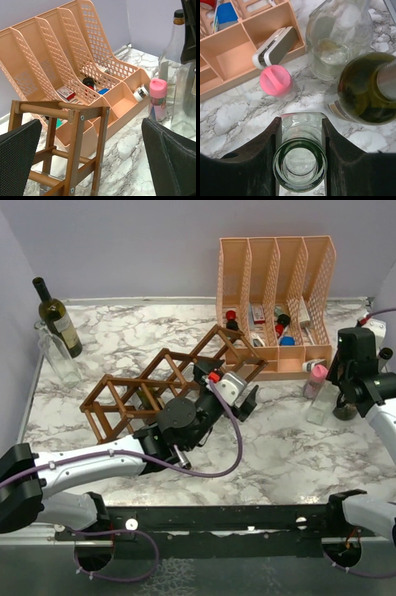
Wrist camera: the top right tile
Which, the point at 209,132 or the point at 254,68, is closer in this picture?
the point at 254,68

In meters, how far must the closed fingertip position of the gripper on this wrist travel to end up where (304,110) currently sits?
0.206

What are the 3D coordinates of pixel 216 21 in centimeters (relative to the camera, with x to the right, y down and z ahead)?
(-15.9, -14.9, 35.8)

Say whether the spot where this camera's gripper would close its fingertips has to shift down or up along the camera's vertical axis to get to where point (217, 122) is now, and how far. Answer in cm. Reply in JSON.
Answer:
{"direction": "down", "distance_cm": 2.9}

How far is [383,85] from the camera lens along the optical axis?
119 millimetres

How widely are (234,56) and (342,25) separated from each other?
0.763 ft

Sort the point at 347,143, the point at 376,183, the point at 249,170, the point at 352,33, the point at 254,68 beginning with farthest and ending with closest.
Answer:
the point at 254,68 > the point at 352,33 > the point at 347,143 > the point at 249,170 > the point at 376,183

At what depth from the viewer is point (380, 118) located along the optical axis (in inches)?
6.28

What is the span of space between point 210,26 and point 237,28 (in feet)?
0.390

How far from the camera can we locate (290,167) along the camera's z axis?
108 millimetres

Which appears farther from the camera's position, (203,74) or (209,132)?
(209,132)

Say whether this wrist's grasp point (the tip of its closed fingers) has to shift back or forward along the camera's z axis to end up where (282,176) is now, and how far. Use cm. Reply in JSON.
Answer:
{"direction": "back", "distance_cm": 4.3}

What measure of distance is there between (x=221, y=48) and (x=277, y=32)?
10.5 centimetres

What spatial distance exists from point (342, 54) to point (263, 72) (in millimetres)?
105

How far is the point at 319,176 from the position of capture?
0.106 meters

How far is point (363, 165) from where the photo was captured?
0.134 feet

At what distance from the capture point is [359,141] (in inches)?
13.56

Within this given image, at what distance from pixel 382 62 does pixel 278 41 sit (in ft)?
0.649

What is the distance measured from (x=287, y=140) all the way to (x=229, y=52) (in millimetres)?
287

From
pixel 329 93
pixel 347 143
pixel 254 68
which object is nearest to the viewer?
pixel 347 143

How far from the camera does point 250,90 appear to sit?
364 millimetres

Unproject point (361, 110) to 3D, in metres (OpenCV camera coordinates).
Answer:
(0.059, 0.011, 0.160)

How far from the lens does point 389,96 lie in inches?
4.80

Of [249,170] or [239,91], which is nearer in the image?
[249,170]

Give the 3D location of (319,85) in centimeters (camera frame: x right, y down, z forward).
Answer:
(4.3, -2.5, 35.7)

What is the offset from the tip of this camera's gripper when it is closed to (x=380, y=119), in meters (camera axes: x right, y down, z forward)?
(0.072, 0.000, 0.011)

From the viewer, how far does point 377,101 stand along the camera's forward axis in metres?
0.142
